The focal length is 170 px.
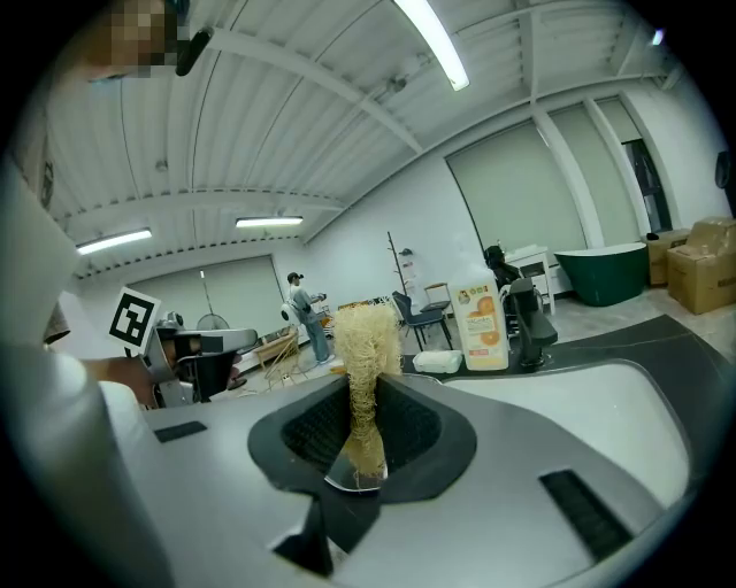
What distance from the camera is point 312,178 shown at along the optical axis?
2531 mm

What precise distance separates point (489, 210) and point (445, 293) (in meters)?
1.428

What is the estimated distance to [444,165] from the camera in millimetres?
2338

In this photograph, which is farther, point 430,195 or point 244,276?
point 244,276

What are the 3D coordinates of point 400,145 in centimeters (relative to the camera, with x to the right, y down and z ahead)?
(55.1, -233.6, 229.0)

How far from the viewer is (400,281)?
327.8 cm

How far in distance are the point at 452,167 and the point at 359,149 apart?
1.505 metres

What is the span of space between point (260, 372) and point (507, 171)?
18.263 ft

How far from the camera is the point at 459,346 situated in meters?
1.880

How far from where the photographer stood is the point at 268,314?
161.22 inches

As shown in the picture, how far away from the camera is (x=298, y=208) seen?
10.800 ft

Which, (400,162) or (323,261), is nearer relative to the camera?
(400,162)

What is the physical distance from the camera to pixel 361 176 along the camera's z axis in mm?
2909

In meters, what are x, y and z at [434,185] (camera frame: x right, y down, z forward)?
(1.122, -1.739, 2.522)

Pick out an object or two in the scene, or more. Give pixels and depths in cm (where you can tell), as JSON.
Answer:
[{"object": "dish soap bottle", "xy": [480, 327], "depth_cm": 31.9}, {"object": "scrubber", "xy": [367, 339]}]

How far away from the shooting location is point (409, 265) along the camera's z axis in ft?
9.823

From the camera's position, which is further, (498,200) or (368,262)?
(368,262)

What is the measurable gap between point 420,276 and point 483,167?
207.2 cm
